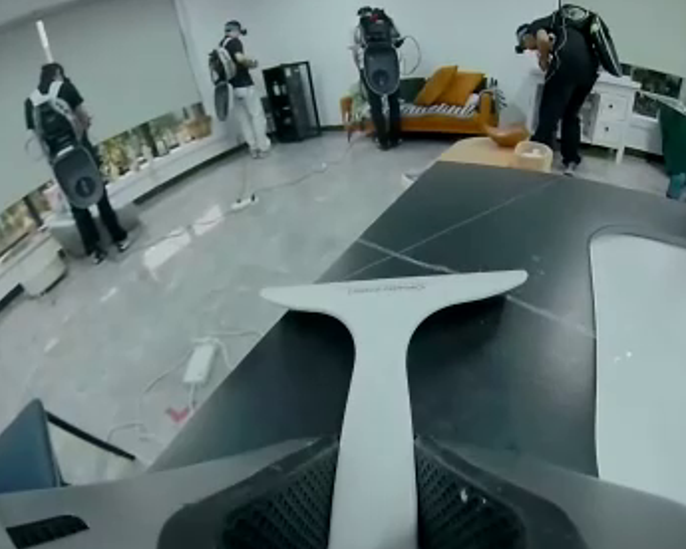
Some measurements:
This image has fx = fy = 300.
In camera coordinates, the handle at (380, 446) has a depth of 9.7 cm.
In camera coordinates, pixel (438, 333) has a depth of 15.0 cm.
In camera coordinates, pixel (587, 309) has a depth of 14.3 cm.
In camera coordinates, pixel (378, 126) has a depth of 285.9 cm.
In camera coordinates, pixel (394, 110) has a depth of 278.3 cm.
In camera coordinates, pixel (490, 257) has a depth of 19.6 cm.
